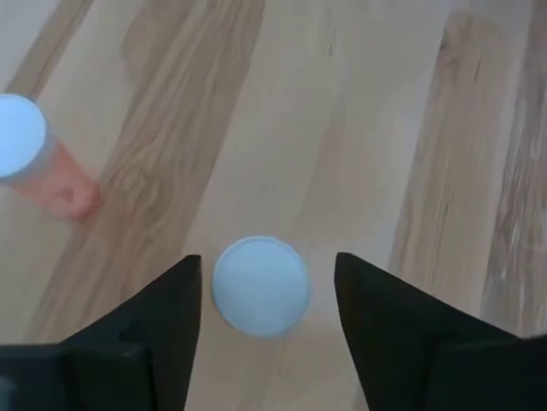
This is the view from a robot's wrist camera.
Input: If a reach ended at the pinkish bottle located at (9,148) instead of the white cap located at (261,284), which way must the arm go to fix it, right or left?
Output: Right
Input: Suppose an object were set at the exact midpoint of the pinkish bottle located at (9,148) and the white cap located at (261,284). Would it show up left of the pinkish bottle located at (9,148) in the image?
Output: No
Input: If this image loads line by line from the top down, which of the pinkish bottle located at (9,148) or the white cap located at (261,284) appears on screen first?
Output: The pinkish bottle
